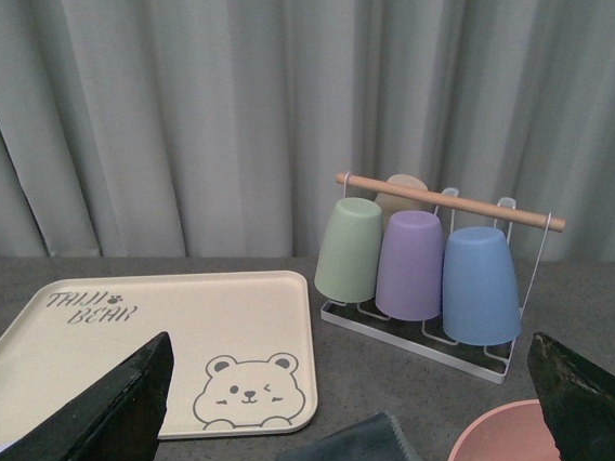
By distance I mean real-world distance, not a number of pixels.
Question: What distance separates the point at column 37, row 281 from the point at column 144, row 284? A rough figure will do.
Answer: around 17 cm

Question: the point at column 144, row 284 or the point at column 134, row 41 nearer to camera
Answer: the point at column 134, row 41

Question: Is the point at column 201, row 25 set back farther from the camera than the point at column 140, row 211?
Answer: no

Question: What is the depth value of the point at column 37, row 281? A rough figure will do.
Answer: around 64 cm

